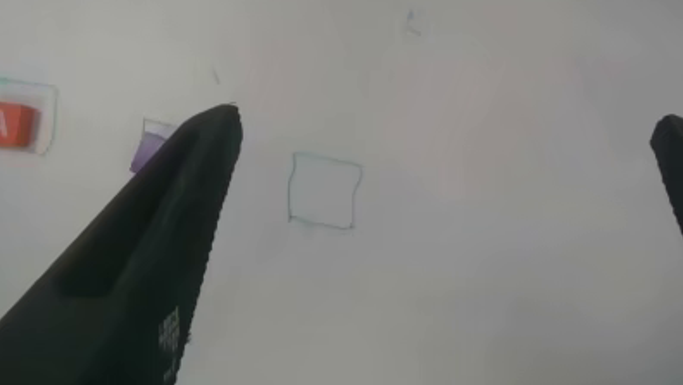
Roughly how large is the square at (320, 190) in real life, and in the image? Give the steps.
Physical size ≈ 4.8 cm
Edges: (288, 184), (354, 197)
Size in pixels = √((354 − 288)² + (197 − 184)²) = 67 px
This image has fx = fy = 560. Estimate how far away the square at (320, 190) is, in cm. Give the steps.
Distance from the camera = focal length × physical size ÷ size in pixels = 560 × 4.8 ÷ 67 = 40.1 cm
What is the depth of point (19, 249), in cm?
39.0
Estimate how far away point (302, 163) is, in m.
0.405
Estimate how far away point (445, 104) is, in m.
0.413
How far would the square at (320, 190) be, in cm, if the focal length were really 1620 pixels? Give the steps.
Distance from the camera = focal length × physical size ÷ size in pixels = 1620 × 4.8 ÷ 67 = 116.1 cm
